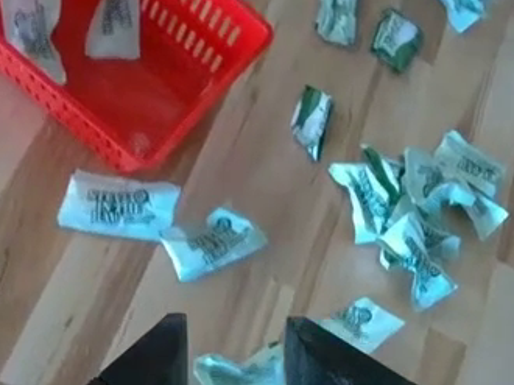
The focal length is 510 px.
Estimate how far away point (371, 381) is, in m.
0.076
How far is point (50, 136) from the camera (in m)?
0.284
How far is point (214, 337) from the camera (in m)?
0.285
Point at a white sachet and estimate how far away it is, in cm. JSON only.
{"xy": [116, 206], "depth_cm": 27.7}
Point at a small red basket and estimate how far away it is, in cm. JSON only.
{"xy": [128, 103], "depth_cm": 30.0}
